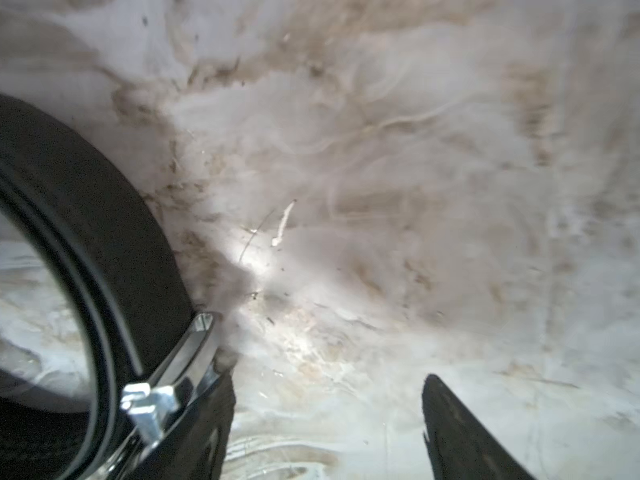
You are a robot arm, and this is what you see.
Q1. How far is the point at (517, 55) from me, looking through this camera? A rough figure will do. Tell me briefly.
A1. Estimated at 84 millimeters.

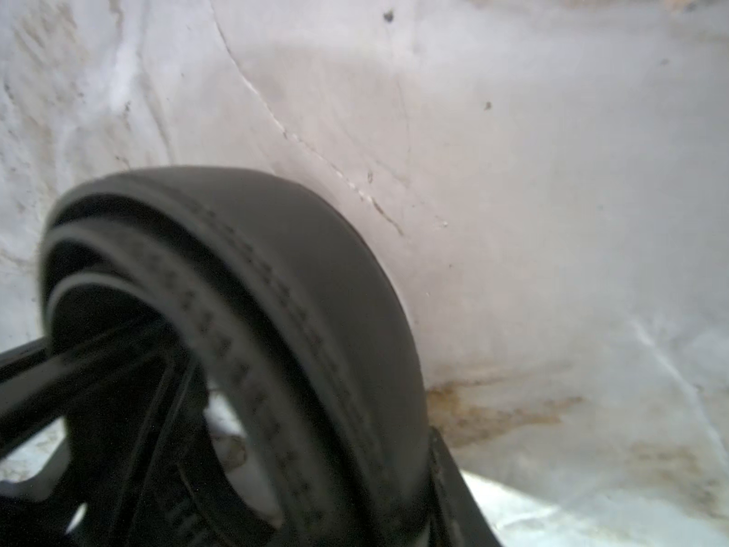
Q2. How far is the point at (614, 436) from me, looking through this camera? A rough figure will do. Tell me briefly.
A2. Estimated at 77 millimeters.

